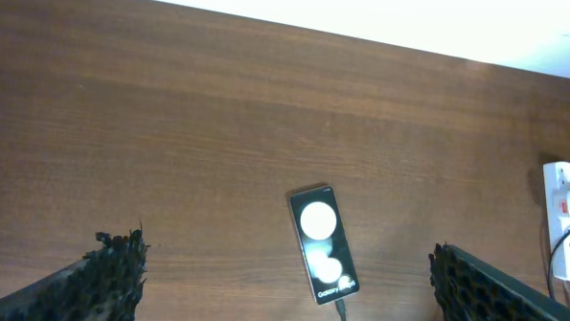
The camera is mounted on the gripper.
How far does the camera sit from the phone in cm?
approximately 46.9 cm

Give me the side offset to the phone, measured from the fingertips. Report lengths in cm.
right 4.6 cm

